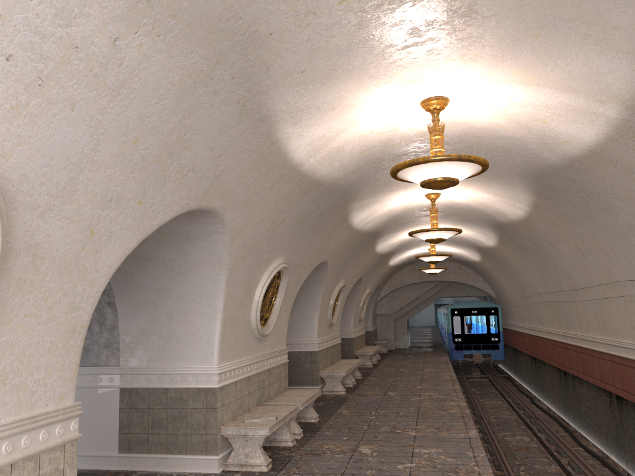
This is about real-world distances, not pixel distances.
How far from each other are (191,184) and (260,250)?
2588 millimetres

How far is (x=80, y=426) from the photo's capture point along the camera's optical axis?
6.87m

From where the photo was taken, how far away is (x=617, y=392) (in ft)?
30.6

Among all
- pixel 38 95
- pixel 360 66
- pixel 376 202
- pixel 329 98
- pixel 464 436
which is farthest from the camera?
pixel 376 202

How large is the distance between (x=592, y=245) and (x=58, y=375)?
7.90m

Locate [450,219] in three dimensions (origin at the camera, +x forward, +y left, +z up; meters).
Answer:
(13.35, -3.23, 0.46)

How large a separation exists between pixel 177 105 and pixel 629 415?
29.5 ft

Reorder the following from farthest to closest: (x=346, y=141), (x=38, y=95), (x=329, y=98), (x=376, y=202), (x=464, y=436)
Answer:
1. (x=376, y=202)
2. (x=464, y=436)
3. (x=346, y=141)
4. (x=329, y=98)
5. (x=38, y=95)

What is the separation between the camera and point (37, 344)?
356 centimetres

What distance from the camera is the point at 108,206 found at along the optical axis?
3.86 meters

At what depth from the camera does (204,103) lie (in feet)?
13.2

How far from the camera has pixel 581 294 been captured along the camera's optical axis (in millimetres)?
10684

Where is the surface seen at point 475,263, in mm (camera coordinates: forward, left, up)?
(21275, -6106, -996)

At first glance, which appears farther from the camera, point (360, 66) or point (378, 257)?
point (378, 257)

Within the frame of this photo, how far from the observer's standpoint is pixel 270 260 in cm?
779

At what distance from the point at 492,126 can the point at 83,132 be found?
15.7 ft

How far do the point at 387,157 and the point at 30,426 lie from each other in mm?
5465

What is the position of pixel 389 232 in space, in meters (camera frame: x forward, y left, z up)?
(13.83, -1.82, 0.13)

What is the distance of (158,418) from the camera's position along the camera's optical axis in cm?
668

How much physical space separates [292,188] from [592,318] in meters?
6.98

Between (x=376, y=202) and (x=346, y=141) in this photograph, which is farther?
(x=376, y=202)

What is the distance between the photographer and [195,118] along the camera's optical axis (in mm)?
4096

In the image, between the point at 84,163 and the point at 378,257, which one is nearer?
the point at 84,163
